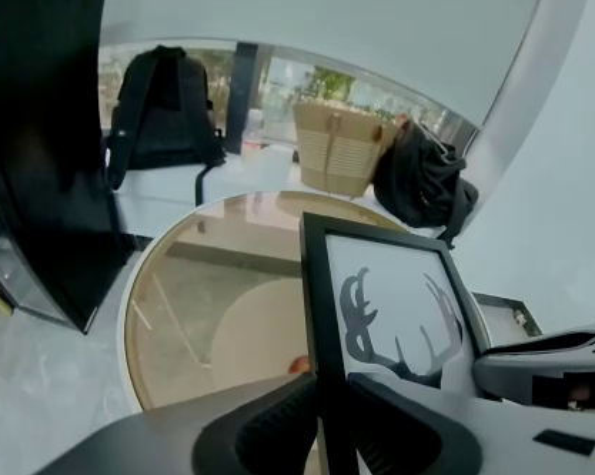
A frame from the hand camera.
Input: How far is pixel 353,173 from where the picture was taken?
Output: 66.8 cm
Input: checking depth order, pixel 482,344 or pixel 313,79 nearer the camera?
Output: pixel 482,344
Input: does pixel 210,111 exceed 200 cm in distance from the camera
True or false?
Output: false
